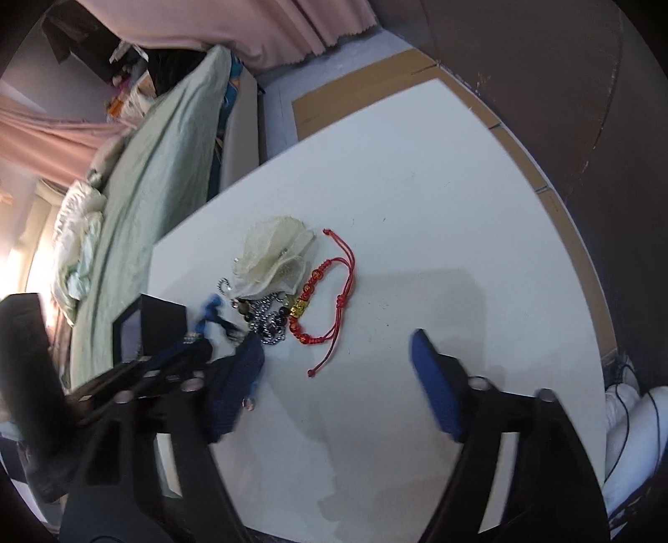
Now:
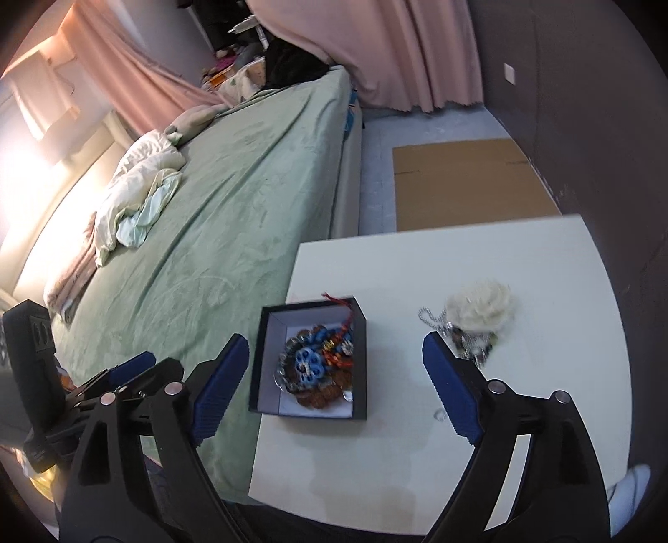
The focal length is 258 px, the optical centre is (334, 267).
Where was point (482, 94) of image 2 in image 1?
[374, 16]
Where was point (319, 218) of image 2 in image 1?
[187, 208]
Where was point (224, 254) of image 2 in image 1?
[121, 277]
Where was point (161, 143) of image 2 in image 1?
[83, 191]
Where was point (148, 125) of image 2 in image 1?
[74, 177]
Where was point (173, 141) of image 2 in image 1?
[95, 183]
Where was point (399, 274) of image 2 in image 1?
[206, 245]
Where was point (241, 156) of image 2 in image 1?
[133, 176]
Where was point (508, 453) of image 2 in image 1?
on the gripper
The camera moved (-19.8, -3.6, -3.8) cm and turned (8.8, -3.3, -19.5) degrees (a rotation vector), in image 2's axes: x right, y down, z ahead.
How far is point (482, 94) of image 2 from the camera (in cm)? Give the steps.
In image 1: (374, 16)
Lens distortion: too large to triangulate
Estimated depth ≈ 113.2 cm
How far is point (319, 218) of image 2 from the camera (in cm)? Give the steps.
In image 1: (187, 208)
Lens distortion: too large to triangulate
Estimated depth ≈ 52.1 cm
